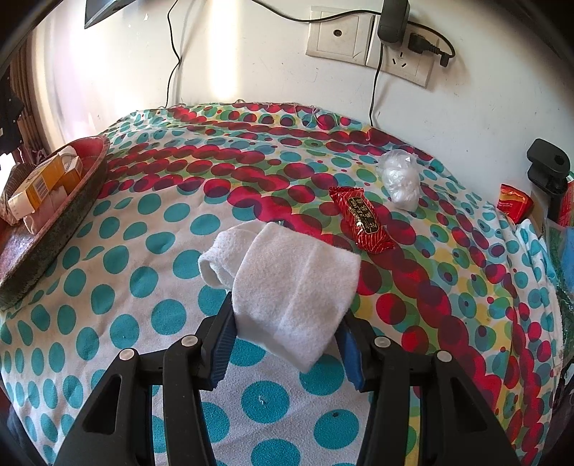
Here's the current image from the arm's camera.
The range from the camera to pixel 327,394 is 9.7 cm.
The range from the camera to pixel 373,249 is 15.7 cm.
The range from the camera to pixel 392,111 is 24.4 cm.
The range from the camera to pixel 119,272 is 12.9 cm.
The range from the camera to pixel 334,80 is 24.5 cm.
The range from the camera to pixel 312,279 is 9.2 cm.
